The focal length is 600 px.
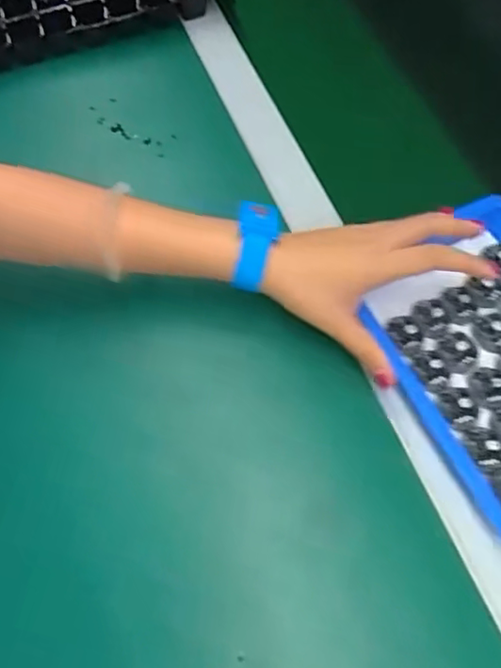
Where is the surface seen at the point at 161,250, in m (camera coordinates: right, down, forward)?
(-0.059, -0.056, 0.392)

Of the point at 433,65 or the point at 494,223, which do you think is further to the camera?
the point at 433,65

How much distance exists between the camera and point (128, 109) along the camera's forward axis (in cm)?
52.1

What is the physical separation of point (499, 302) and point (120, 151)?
0.334 m

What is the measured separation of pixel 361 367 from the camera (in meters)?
0.425

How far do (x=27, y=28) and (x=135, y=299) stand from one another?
0.293 m

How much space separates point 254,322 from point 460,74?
1.545m

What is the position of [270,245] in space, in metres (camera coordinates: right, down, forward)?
(0.013, -0.060, 0.399)

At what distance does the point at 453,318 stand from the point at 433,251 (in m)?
0.079

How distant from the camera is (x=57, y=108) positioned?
523 millimetres

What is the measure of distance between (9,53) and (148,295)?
0.285 meters

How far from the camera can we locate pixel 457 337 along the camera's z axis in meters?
0.446

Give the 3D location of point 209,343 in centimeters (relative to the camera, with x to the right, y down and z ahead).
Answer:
(-3.2, 0.6, 45.8)

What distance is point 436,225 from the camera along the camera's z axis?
1.408 feet

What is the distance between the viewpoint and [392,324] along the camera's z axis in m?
0.446

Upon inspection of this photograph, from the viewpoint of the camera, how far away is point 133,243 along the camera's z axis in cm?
38.8

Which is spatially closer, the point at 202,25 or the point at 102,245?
the point at 102,245

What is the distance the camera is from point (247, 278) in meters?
0.408

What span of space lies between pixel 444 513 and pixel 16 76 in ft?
1.669

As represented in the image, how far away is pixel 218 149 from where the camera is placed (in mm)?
513

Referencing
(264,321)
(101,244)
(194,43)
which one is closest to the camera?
(101,244)

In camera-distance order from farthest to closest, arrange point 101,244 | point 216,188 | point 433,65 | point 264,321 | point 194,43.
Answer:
point 433,65 → point 194,43 → point 216,188 → point 264,321 → point 101,244

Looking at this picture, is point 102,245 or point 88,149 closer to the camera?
point 102,245
